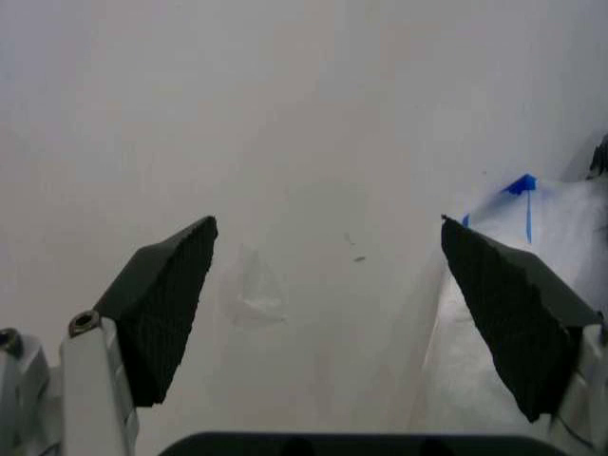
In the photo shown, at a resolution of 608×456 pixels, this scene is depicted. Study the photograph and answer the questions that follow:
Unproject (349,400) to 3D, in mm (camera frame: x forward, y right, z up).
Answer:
(356, 54, -149)

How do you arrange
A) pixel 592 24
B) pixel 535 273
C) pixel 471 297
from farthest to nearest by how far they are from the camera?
1. pixel 592 24
2. pixel 471 297
3. pixel 535 273

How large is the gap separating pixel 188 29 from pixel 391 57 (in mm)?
211

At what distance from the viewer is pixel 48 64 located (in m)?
0.320

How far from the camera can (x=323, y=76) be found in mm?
320

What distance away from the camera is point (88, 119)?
32.6 cm

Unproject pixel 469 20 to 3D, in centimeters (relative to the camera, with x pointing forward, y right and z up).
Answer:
(31.3, 17.1, 16.1)

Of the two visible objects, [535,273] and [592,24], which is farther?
[592,24]

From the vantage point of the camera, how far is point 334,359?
35.2 cm

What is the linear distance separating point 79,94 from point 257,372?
0.298m

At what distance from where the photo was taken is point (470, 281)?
10.9 centimetres

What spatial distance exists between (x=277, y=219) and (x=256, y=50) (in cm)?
13.4

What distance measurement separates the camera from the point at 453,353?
28.8 cm

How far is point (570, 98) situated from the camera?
1.052 ft

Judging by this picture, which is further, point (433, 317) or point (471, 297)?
point (433, 317)

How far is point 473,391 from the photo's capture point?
0.281 meters

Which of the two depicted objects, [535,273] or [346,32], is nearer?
[535,273]

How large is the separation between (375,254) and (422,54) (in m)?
0.163

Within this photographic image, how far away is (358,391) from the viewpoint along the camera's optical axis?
355 mm

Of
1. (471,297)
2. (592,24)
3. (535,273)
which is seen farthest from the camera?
(592,24)

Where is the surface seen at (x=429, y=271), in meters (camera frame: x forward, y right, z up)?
(0.340, 0.141, -0.035)

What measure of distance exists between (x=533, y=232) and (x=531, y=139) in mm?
79

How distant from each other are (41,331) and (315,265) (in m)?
0.321
